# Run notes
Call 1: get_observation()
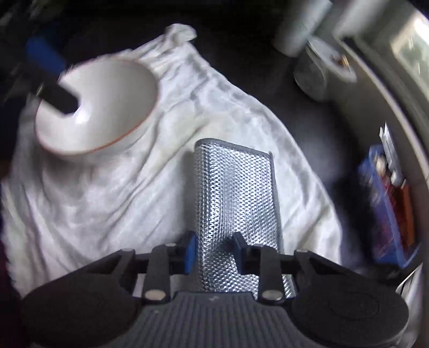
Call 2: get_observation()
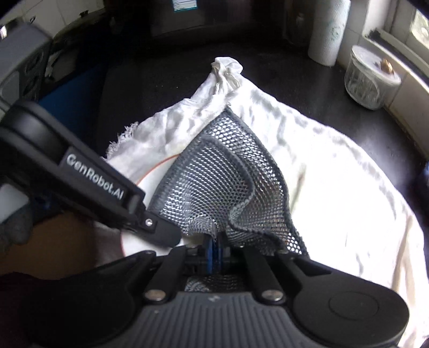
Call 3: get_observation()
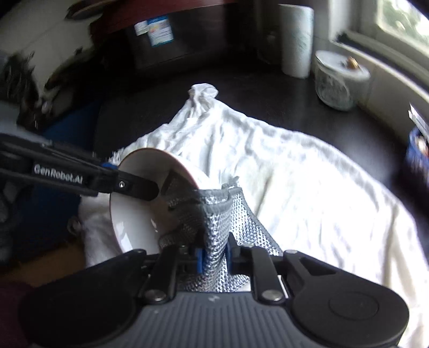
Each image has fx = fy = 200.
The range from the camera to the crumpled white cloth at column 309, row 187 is 8.2 inches.
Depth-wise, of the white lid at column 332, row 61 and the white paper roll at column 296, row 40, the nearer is the white lid.
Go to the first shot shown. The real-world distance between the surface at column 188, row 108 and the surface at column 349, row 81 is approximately 10.3 inches.
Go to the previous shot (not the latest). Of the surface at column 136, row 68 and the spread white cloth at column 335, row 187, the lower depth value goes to the spread white cloth at column 335, row 187.
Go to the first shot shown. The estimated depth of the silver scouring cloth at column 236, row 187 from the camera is 6.2 inches.
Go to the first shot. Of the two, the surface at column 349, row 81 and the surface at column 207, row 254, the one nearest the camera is the surface at column 207, row 254.
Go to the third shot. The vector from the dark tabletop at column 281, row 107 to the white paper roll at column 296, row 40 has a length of 7.3 inches.
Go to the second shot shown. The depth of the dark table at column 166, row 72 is 12.7 inches.
